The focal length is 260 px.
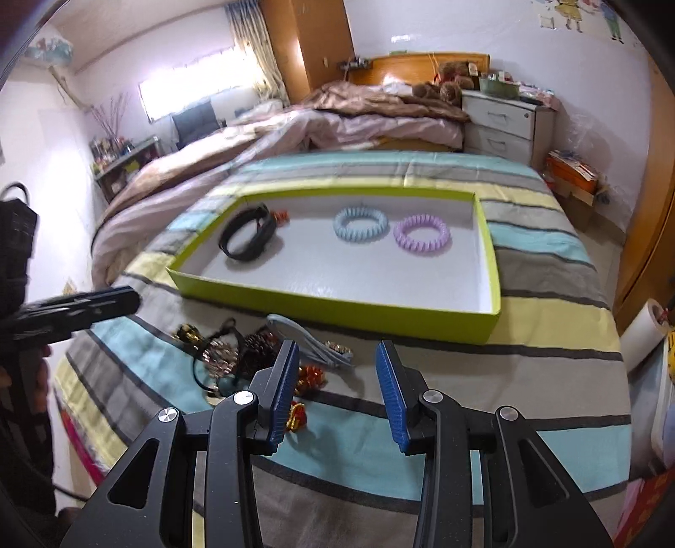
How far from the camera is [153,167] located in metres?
1.147

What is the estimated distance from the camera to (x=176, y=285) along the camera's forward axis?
0.230 m

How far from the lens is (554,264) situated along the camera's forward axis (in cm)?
17.5

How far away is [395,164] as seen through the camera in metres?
0.378

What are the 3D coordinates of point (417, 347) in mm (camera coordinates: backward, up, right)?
(-158, -42, 53)

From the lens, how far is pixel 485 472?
0.178 ft

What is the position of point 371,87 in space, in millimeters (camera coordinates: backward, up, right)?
(-1624, 1557, 286)

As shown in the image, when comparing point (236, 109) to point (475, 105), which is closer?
point (475, 105)

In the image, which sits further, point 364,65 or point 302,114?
point 364,65

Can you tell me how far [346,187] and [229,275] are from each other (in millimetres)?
153

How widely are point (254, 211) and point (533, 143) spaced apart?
1229 millimetres

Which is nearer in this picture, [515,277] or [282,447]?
[282,447]

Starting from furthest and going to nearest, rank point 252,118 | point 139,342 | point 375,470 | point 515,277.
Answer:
point 252,118
point 139,342
point 515,277
point 375,470

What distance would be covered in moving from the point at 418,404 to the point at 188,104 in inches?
127.18

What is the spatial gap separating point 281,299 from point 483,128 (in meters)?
1.315

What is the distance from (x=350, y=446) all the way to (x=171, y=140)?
10.179ft

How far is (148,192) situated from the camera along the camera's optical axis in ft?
2.288

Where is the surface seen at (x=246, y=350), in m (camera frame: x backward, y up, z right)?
(-0.156, -0.043, -0.057)

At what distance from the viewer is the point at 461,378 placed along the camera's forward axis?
0.136 meters

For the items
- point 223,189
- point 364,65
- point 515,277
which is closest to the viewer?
point 515,277

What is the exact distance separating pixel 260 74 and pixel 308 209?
298.3 cm

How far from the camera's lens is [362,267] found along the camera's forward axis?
0.714 ft

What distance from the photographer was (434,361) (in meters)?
0.149
